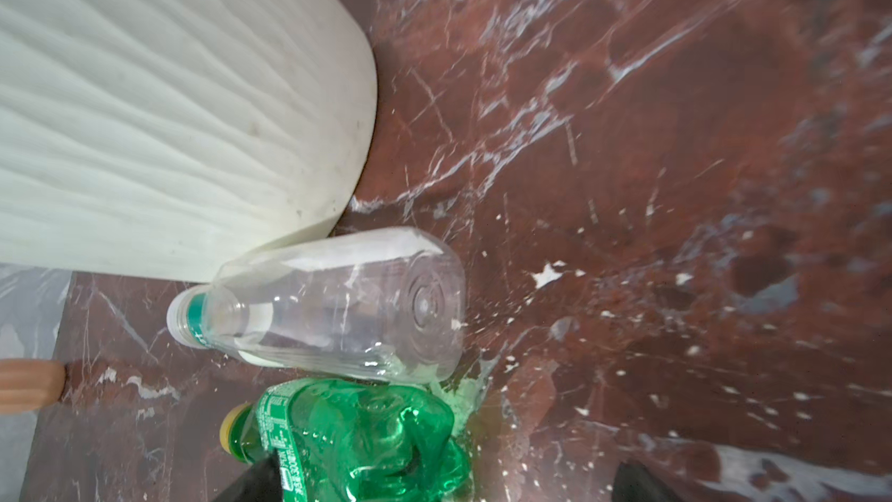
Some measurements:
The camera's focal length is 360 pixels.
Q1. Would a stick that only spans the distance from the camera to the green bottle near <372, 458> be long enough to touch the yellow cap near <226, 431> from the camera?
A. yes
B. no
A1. B

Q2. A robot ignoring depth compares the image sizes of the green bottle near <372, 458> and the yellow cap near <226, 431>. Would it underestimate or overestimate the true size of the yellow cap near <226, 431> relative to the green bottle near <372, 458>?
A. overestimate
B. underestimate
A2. B

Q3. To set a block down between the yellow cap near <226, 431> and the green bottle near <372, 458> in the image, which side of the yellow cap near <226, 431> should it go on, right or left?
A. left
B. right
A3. B

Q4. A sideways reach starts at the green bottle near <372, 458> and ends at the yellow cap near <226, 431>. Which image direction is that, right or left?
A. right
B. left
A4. B

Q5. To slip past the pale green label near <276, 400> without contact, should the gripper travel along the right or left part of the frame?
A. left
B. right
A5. B

